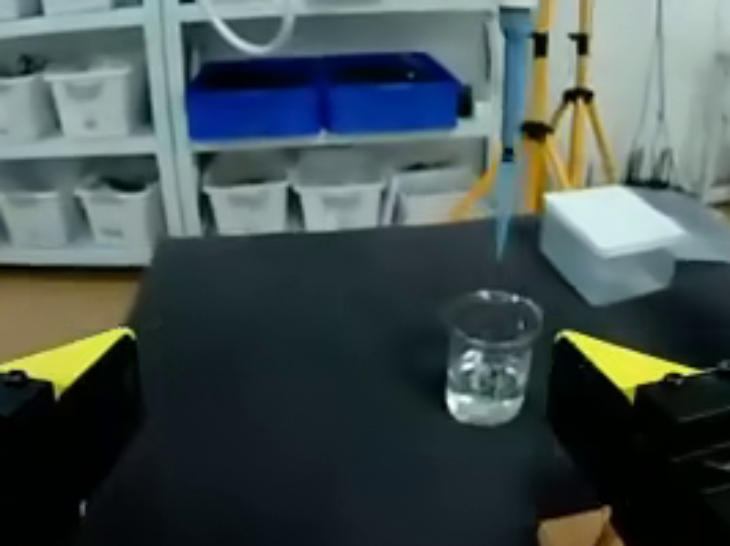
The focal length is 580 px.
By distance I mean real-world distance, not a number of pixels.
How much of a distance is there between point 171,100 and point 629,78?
1.952 meters

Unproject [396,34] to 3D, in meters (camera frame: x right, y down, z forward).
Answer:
(0.129, -0.932, 2.140)

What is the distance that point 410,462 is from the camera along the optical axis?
38.4 centimetres

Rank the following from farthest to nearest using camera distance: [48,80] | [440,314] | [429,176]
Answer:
[429,176], [48,80], [440,314]

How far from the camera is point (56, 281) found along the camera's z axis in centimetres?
197.3

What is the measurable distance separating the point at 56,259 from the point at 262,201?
81.5 centimetres

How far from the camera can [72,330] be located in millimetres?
1738

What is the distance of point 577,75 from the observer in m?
1.860

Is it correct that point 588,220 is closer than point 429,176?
Yes

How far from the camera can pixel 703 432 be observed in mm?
74

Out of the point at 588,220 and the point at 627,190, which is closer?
the point at 588,220

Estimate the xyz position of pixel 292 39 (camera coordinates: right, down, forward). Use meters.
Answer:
(-0.284, -0.897, 2.103)

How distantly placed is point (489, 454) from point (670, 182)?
2675mm

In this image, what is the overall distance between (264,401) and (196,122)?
56.72 inches

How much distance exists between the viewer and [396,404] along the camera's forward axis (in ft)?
1.422

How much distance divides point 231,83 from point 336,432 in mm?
1657

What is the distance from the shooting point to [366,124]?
172.4 centimetres

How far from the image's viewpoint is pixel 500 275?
588 millimetres

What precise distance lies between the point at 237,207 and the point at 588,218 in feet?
5.048

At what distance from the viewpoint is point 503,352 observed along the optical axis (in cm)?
37.0

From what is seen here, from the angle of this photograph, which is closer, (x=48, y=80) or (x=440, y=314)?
(x=440, y=314)

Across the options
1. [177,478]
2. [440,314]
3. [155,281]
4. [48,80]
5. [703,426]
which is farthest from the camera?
[48,80]

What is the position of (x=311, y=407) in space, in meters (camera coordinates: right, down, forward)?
(-0.039, 0.103, 0.432)
